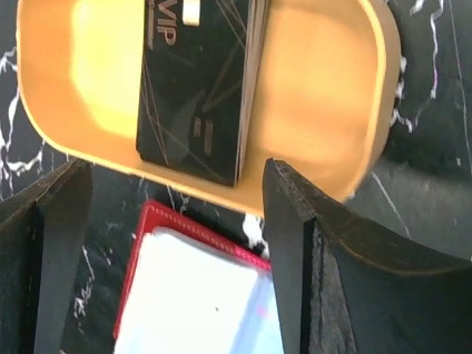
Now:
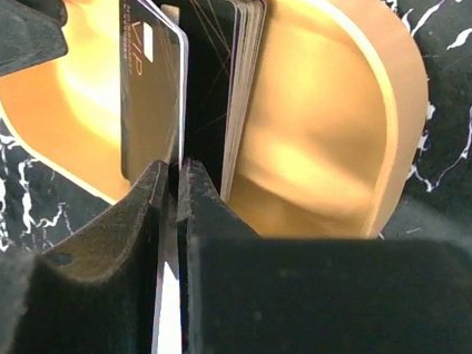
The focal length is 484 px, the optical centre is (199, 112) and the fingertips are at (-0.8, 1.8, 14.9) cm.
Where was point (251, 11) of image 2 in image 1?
out of view
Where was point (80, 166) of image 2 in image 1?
[104, 153]
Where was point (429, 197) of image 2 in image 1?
[410, 138]
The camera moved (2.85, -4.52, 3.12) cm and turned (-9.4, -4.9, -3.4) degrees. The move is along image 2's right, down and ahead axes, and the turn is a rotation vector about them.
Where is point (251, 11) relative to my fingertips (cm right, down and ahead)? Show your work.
Match in image 1: out of view, so can't triangulate
Depth ≈ 15.3 cm
Right of the camera = (x − centre x) × depth ÷ focal length = (251 − 199) × 15.3 ÷ 484 = 1.6 cm
Down from the camera = (y − centre y) × depth ÷ focal length = (11 − 112) × 15.3 ÷ 484 = -3.2 cm
Offset = (right, down, depth) − fingertips = (1.6, -3.2, 15.3) − (-0.8, 1.8, 14.9) = (2.4, -5.0, 0.4) cm
Between the fingers? no
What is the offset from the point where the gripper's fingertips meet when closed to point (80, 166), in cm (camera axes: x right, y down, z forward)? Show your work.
Match in image 1: (104, 153)
Lens distortion: small
Without the rotation = (104, 153) rotated by (9.4, 4.9, 3.4) degrees = (147, 69)
Shift in y = 69 − 166 = -97 px
Pixels from centre = 69 − 112 = -43 px
Depth = (focal length × move down − pixels from centre × move ahead) ÷ shift = (484 × (-4.52) − (-43) × 3.12) ÷ (-97) = (-2187.68 − (-134.16)) ÷ (-97) = -2053.52 ÷ (-97) = 21.2 cm
Right of the camera = (x − centre x) × depth ÷ focal length = (80 − 199) × 21.2 ÷ 484 = -5.2 cm
Down from the camera = (y − centre y) × depth ÷ focal length = (166 − 112) × 21.2 ÷ 484 = 2.4 cm
Offset = (right, down, depth) − fingertips = (-5.2, 2.4, 21.2) − (-0.8, 1.8, 14.9) = (-4.4, 0.6, 6.3) cm
Between the fingers? no
